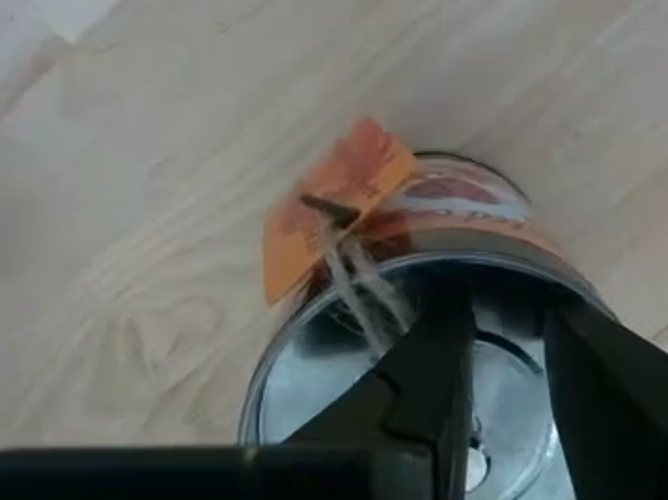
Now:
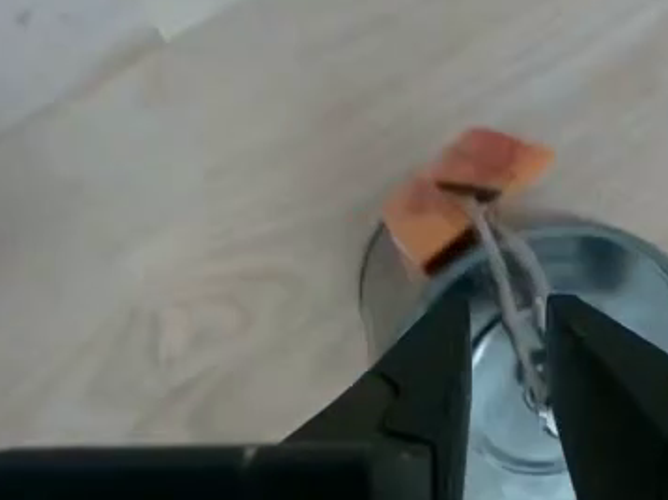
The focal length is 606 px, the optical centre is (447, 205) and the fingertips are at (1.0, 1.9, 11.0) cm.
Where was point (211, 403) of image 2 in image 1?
[206, 402]
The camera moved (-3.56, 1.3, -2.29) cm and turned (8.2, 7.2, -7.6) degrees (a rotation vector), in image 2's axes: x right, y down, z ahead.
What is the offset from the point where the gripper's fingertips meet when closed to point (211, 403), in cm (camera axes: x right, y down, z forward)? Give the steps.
Same point in image 1: (206, 402)
Lens distortion: small
Corrected for the turn = (206, 402) rotated by (-8.2, -7.2, 7.6) degrees = (61, 476)
Shift in x = 61 - 211 = -150 px
Pixels from centre = 61 - 447 = -386 px
Depth = (focal length * move right - pixels from centre * move ahead) / shift = (606 * (-3.56) - (-386) * (-2.29)) / (-150) = (-2157.36 - 883.94) / (-150) = -3041.3 / (-150) = 20.3 cm
Right of the camera = (x - centre x) * depth / focal length = (211 - 447) * 20.3 / 606 = -7.9 cm
Down from the camera = (y - centre y) * depth / focal length = (403 - 205) * 20.3 / 606 = 6.6 cm
From the fingertips = (right, down, depth) - fingertips = (-7.9, 6.6, 20.3) - (1.0, 1.9, 11.0) = (-8.9, 4.7, 9.3) cm
Between the fingers? no
